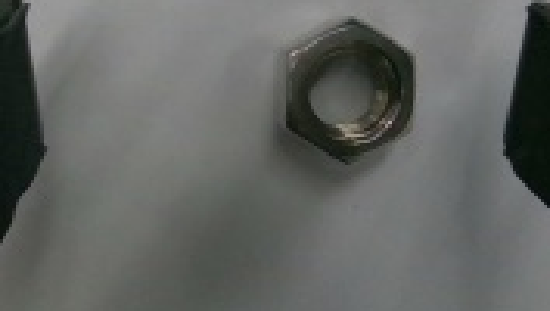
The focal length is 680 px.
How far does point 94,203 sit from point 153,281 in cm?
1.7

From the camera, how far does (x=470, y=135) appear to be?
0.398 feet

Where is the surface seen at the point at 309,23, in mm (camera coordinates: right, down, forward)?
(6, -23, 115)

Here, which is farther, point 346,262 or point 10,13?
point 346,262

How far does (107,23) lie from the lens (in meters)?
0.11

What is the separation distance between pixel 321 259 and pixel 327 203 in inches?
0.40

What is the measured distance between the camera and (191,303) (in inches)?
4.73

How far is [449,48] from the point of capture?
118mm

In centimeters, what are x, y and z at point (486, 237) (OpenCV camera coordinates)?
(3.8, 1.5, 12.5)

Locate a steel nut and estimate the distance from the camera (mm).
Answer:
(349, 91), 116 mm

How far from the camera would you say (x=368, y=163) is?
120 millimetres

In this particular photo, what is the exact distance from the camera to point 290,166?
0.12m

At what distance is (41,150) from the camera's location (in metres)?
0.11

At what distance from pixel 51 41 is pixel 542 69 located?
77 mm

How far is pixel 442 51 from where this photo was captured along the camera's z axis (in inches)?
4.66

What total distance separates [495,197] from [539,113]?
3.0cm

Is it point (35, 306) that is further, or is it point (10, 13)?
point (35, 306)
